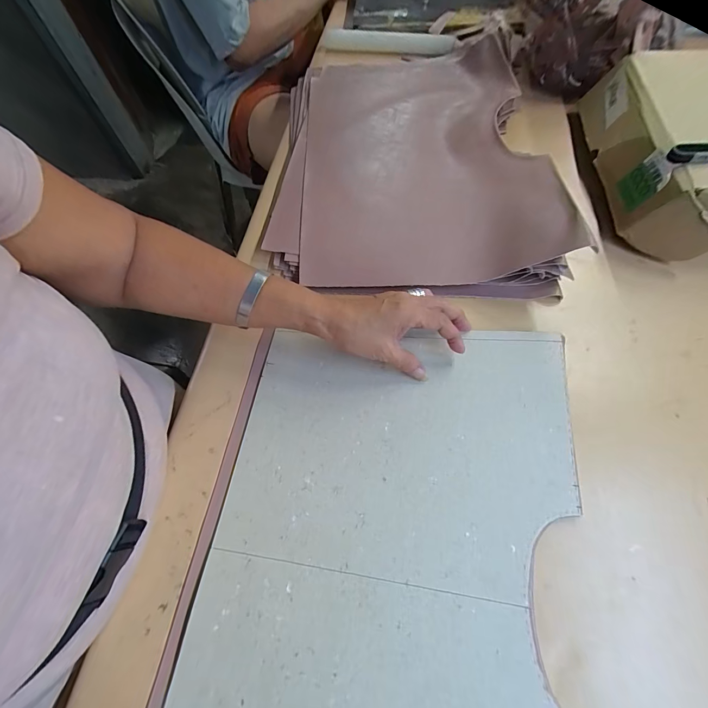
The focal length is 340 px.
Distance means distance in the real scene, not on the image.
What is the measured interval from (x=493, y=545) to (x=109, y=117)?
1.95m

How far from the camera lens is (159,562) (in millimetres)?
270

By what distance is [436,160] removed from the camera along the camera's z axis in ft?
1.44

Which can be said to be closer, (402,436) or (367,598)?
(367,598)

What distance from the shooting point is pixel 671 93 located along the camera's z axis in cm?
46.8

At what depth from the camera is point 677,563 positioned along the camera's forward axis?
25.2 centimetres

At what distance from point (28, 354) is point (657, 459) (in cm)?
43.4

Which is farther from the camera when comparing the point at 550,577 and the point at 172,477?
the point at 172,477

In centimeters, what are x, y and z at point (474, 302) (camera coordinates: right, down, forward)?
(12.7, -5.5, 36.2)

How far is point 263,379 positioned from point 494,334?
0.752ft

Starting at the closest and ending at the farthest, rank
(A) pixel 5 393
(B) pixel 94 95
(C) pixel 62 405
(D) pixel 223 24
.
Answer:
1. (A) pixel 5 393
2. (C) pixel 62 405
3. (D) pixel 223 24
4. (B) pixel 94 95

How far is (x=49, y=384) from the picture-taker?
0.571 feet

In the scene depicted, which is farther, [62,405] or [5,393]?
[62,405]

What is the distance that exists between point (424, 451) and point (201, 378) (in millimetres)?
223

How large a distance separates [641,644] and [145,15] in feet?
4.26

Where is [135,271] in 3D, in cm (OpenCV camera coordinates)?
(-17.6, -6.7, 27.7)

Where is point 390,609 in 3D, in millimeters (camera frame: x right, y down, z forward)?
(26, 183, 247)

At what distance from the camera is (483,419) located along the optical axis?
30.5 cm

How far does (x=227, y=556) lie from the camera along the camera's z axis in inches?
10.48

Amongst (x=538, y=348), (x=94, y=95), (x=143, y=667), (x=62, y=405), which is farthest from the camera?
(x=94, y=95)

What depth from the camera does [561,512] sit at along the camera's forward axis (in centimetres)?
26.6

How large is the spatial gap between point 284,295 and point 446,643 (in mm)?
284

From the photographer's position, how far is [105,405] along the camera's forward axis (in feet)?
0.66
